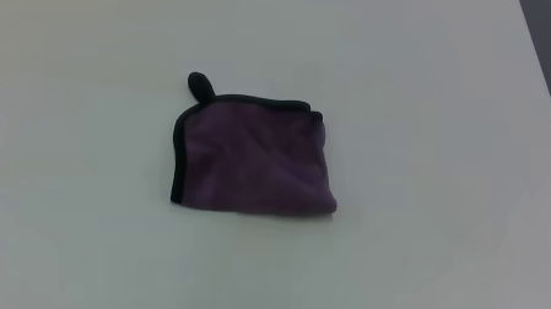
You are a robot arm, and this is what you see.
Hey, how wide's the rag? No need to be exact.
I'd put it at 12 centimeters.
